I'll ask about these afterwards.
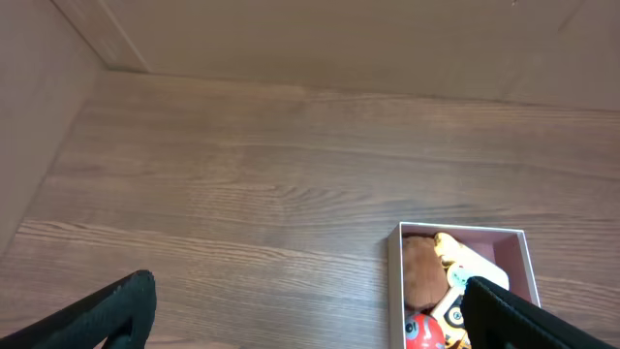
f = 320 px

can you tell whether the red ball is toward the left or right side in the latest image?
right
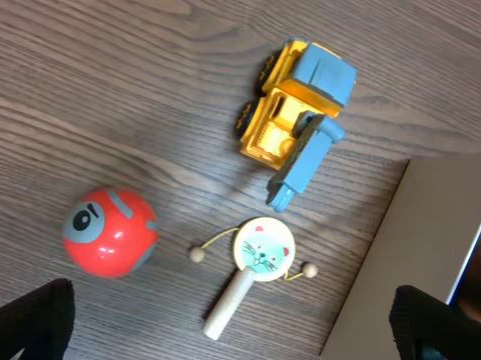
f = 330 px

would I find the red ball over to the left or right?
left
